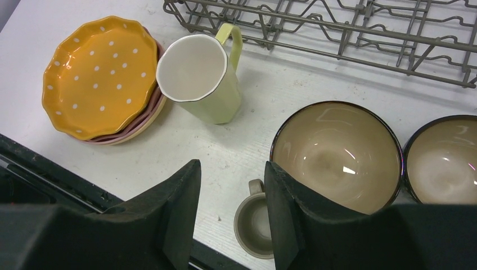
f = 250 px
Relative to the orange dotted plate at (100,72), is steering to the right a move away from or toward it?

away from

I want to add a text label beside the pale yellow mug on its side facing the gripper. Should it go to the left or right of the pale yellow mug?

right

